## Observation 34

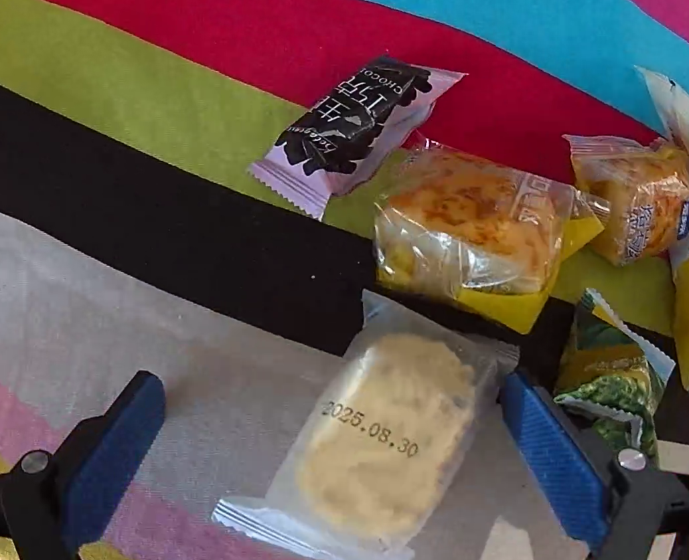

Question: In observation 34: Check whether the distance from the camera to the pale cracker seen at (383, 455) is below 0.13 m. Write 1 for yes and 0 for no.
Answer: 1

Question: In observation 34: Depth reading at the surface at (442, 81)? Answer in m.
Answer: 0.14 m

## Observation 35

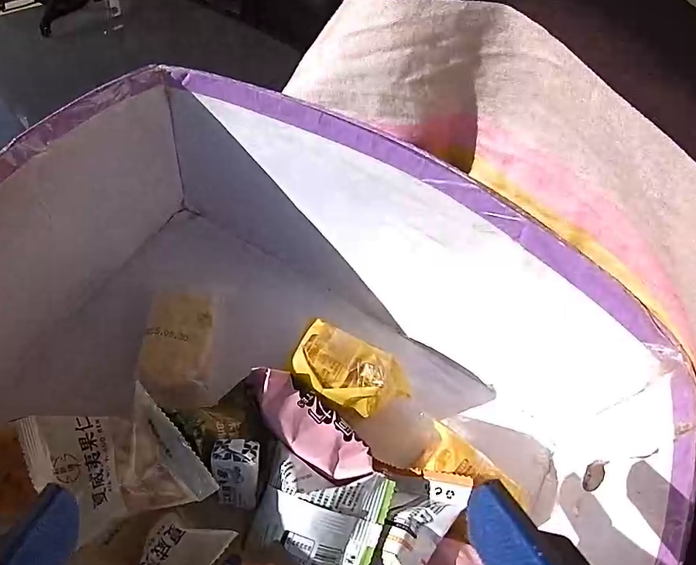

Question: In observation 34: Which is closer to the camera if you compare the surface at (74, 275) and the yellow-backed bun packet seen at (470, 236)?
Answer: the yellow-backed bun packet seen at (470, 236)

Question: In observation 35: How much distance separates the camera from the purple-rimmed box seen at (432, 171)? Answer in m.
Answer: 0.21 m

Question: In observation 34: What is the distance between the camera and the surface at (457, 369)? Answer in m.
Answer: 0.10 m

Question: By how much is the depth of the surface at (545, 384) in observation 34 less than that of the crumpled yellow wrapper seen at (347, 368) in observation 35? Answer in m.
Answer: 0.11 m

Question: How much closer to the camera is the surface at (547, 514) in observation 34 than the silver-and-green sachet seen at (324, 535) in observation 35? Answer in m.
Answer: 0.08 m

